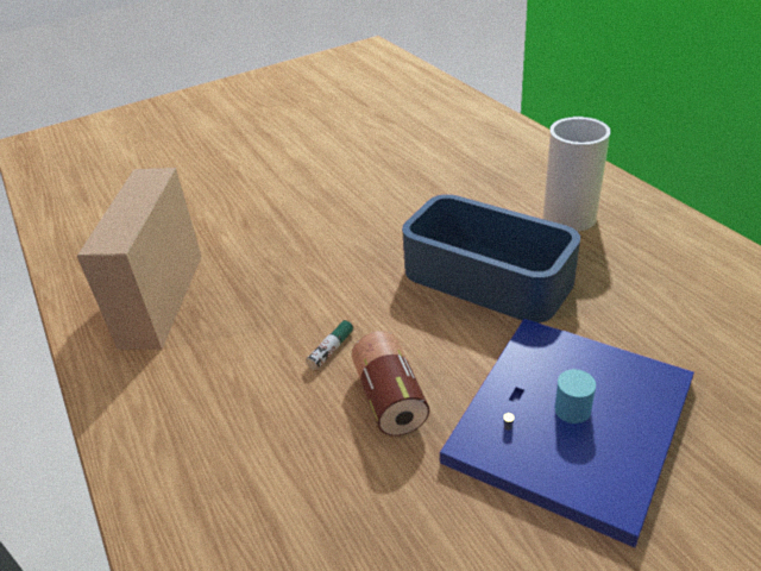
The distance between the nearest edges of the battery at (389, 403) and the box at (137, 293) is 143 mm.
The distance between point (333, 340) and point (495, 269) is 123 mm.
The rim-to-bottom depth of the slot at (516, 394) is 5 mm.
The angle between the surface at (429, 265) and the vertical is 0 deg.
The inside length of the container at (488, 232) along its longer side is 113 mm.
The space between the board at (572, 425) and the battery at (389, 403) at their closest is 18 mm.
